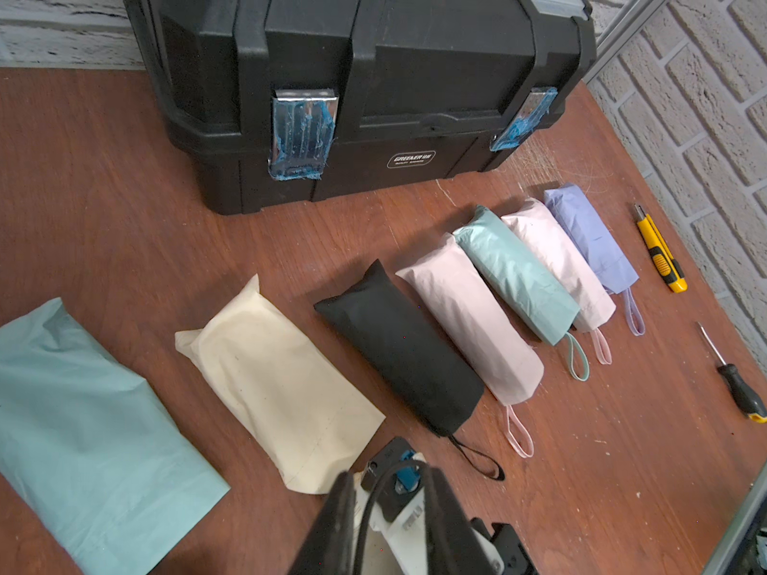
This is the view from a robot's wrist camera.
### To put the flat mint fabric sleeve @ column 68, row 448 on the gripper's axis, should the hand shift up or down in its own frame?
down

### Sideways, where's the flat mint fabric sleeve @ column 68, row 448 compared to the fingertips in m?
left by 0.202 meters

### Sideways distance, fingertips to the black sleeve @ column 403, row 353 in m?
right by 0.009 meters

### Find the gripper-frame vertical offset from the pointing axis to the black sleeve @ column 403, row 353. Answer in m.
down by 0.090 meters

